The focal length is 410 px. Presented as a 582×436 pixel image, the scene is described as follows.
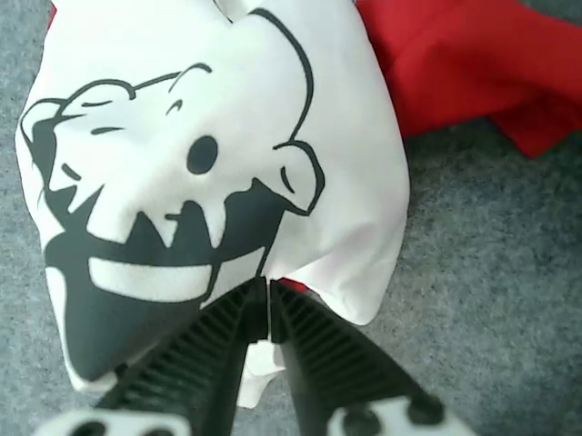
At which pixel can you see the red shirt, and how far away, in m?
(455, 54), 0.149 m

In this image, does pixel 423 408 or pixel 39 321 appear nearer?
pixel 423 408

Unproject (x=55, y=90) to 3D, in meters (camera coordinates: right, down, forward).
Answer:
(-0.089, -0.049, 0.157)

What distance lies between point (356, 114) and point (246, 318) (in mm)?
75

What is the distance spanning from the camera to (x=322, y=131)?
132 mm

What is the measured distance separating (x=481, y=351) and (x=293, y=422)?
105 millimetres

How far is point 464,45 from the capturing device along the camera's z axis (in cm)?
14.6

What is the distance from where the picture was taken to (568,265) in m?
0.190

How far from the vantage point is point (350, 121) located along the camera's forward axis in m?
0.136

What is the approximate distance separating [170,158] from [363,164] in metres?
0.065

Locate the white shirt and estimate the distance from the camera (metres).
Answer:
(201, 154), 0.114 metres

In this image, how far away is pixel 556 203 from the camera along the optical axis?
0.186 metres

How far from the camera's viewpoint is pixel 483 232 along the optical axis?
0.632 feet

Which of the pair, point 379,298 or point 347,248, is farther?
point 379,298

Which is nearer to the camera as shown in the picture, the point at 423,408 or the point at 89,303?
the point at 423,408

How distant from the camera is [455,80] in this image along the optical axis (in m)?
0.155

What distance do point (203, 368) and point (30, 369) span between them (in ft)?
0.707

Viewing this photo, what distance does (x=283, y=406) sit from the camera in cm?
22.3

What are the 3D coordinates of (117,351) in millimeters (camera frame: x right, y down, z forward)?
(-42, 32, 101)
